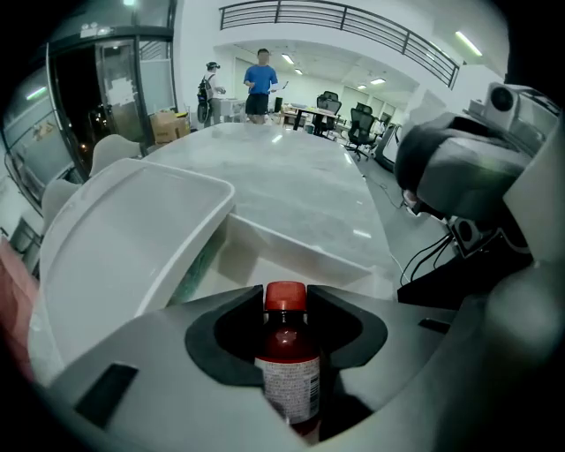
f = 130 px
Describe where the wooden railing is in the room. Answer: The railing is along the upper level at the top of the photo, but it looks like dark metal rather than wood.
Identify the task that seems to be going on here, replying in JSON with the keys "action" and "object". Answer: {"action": "gripping", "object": "bottle"}
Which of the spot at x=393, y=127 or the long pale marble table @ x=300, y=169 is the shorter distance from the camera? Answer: long pale marble table @ x=300, y=169
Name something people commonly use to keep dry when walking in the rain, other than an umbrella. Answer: A raincoat
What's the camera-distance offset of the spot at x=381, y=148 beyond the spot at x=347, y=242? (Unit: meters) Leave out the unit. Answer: 2.52
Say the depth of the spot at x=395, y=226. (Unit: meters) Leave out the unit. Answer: 1.54
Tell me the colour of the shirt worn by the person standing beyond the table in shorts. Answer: The shirt is blue.
